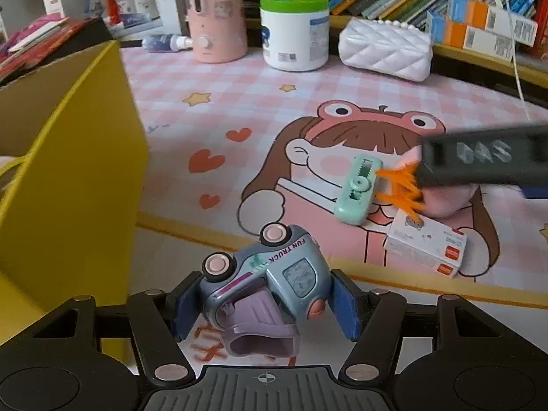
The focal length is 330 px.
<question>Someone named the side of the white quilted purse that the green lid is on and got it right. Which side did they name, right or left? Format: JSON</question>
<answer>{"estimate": "left"}</answer>
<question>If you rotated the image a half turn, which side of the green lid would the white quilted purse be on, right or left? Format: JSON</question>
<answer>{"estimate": "left"}</answer>
